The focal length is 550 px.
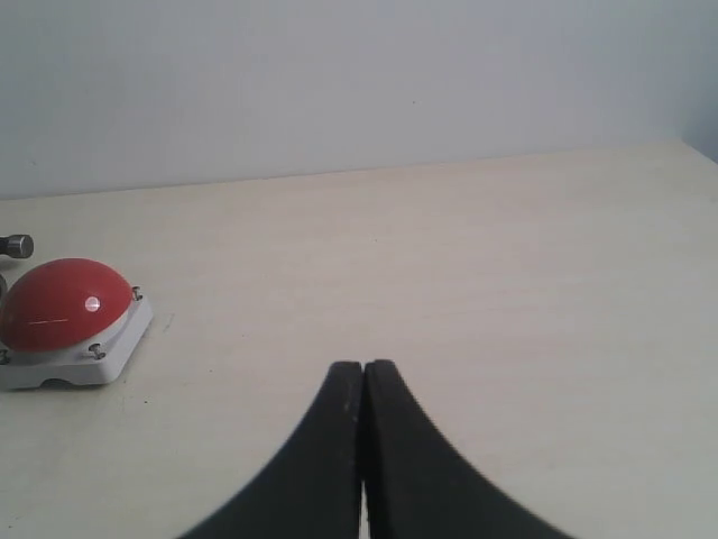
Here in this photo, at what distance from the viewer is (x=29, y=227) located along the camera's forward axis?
633mm

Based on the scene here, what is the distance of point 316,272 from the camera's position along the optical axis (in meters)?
0.512

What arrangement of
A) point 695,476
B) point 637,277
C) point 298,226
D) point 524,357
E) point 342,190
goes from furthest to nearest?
point 342,190
point 298,226
point 637,277
point 524,357
point 695,476

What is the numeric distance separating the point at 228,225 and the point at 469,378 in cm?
33.0

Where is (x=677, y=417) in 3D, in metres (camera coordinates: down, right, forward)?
(0.105, 0.199, 0.347)

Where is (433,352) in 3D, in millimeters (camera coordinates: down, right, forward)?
(78, 57, 411)

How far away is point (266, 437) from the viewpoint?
35.4 centimetres

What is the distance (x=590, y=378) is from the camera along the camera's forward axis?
1.241ft

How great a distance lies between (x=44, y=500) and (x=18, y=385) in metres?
0.110

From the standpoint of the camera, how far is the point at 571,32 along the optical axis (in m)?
0.631

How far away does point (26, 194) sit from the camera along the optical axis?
71.1cm

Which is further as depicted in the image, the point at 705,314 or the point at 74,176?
the point at 74,176

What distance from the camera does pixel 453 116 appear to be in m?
0.679

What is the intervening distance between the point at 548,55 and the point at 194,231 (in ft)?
1.470

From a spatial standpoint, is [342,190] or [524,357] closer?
[524,357]

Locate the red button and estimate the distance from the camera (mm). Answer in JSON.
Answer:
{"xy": [63, 302], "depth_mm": 391}

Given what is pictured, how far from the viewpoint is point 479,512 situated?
6.5 centimetres

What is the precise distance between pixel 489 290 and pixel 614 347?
10.6 centimetres
